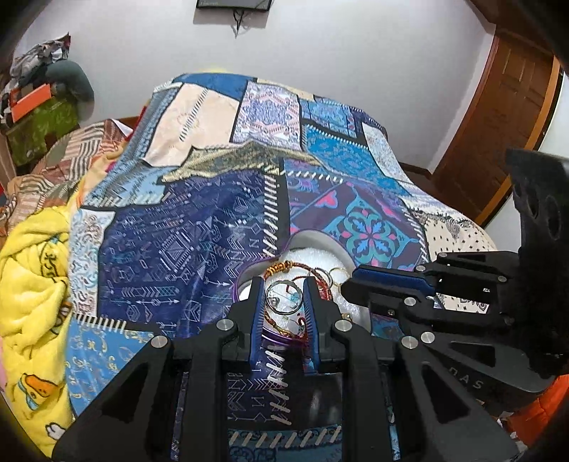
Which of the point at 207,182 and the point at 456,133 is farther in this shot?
the point at 456,133

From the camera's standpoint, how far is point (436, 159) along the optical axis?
174.0 centimetres

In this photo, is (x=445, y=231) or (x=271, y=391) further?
(x=445, y=231)

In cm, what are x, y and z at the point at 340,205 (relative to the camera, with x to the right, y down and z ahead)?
(6.3, -2.7, 24.4)

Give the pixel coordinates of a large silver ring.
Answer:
(283, 297)

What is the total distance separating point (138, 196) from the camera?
8.62 inches

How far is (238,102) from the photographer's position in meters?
0.501

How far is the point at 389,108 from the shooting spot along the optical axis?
4.388 ft

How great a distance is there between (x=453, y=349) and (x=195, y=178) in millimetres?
272

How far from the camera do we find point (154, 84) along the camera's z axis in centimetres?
91.9

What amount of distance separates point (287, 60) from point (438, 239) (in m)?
1.273

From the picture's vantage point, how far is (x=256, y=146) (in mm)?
371

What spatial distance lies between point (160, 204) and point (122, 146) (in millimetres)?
364

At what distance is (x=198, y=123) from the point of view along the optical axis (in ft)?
1.350

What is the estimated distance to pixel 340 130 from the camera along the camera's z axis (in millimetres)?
587

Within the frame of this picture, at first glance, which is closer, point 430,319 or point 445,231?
point 430,319

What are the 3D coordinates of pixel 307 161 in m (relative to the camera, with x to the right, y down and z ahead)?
(0.034, -0.101, 0.317)

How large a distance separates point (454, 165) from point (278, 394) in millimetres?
2233
